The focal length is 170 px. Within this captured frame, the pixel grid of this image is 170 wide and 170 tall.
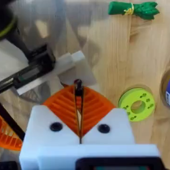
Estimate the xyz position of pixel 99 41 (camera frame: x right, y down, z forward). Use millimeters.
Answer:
(32, -94, 377)

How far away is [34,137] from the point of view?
0.425 feet

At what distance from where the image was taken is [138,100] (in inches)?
17.56

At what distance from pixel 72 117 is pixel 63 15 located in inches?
9.95

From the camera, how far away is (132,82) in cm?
42.7

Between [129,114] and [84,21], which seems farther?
[129,114]

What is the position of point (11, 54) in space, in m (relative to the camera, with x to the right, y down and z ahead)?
(-0.062, -0.026, 0.142)

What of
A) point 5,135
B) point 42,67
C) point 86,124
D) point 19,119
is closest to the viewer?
point 86,124

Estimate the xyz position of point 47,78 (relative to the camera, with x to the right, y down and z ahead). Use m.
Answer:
(-0.042, -0.008, 0.189)

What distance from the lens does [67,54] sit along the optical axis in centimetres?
21.0

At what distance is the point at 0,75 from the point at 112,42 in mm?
274

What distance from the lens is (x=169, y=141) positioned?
522mm

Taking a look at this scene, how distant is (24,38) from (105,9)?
0.583 feet

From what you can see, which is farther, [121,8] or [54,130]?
[121,8]

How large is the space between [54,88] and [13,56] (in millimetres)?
262

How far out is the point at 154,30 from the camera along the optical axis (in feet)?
1.26

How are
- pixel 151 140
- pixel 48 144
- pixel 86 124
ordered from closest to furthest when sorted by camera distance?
pixel 48 144 → pixel 86 124 → pixel 151 140

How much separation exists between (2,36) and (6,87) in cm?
12.5

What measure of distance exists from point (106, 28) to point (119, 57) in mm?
73

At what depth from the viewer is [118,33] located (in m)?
0.38

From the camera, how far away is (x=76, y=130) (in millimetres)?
147

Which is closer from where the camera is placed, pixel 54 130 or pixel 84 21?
pixel 54 130

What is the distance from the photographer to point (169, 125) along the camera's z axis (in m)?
0.50
